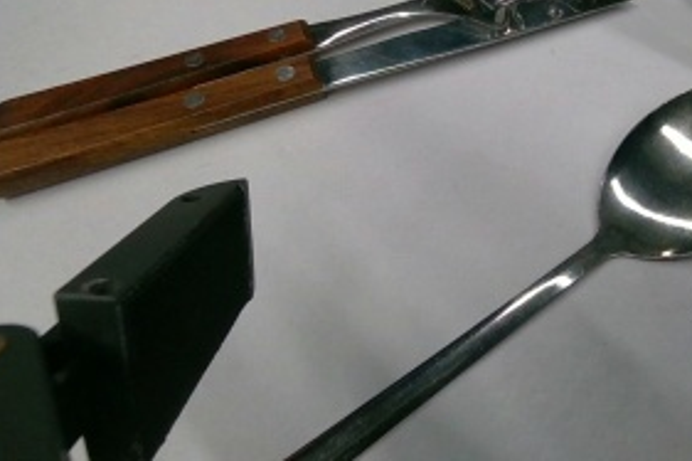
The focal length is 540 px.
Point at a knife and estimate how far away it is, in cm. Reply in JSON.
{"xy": [38, 159], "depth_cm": 14.6}
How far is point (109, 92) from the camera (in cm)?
15.9
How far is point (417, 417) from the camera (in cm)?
11.1
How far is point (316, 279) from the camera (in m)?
0.130
